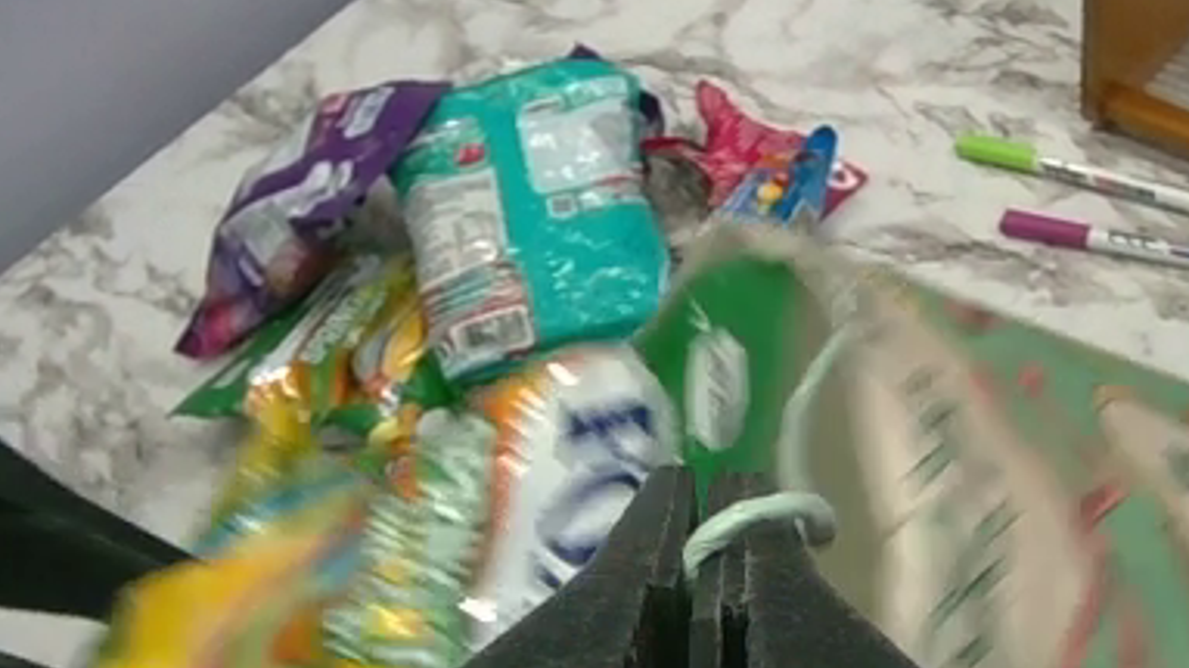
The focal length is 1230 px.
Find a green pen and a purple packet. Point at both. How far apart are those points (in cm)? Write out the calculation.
Green pen: pixel (976, 147), depth ~ 61.8 cm
Purple packet: pixel (293, 209), depth ~ 57.0 cm
Difference across the image ~ 32.9 cm
Depth difference = 61.8 - 57.0 = 4.8 cm
Straight-line distance = sqrt(difference across the image**2 + depth difference**2) = sqrt(32.9**2 + 4.8**2) = 33.2 cm
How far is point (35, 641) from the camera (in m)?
0.54
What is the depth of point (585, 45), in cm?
74.1
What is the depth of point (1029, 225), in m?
0.58
